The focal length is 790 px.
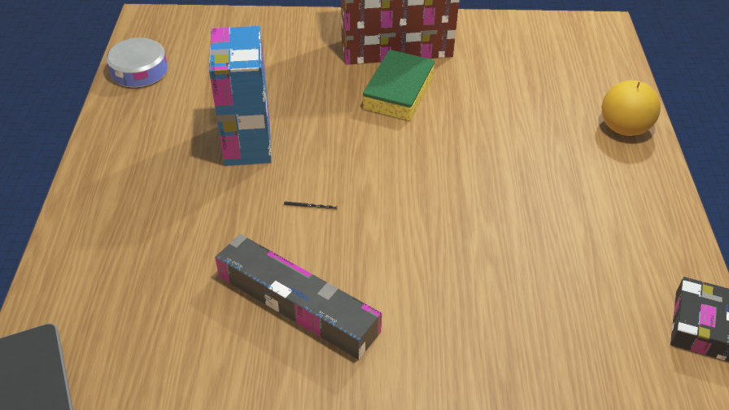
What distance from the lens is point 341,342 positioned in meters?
0.851

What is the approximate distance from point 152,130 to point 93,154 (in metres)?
0.087

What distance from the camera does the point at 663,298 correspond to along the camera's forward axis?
914 mm

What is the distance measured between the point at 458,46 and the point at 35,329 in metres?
0.743

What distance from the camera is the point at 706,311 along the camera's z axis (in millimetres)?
865

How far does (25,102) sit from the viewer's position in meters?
2.602

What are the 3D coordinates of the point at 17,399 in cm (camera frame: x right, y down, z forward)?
(-35.3, 19.8, 80.8)

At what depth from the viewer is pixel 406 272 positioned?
0.936 meters

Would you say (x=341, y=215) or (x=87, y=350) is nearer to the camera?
(x=87, y=350)

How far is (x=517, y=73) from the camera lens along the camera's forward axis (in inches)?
47.36

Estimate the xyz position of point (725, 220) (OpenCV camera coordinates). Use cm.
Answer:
(103.1, 4.5, 226.7)

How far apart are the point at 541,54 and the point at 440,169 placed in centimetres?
31.2

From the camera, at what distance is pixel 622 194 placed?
1028 millimetres

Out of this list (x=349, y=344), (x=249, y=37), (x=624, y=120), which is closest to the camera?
(x=349, y=344)

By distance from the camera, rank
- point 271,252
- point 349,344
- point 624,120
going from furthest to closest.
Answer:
point 624,120 > point 271,252 > point 349,344

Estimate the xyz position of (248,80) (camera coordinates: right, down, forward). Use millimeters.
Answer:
(-140, -150, 961)

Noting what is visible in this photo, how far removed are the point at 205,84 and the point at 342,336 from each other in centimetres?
51.0

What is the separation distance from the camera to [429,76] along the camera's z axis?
45.79 inches

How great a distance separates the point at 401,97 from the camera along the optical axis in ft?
3.650

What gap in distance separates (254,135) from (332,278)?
0.226m

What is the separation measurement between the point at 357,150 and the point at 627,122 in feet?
1.198

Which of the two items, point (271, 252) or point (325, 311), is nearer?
point (325, 311)

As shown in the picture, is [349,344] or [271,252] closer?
[349,344]
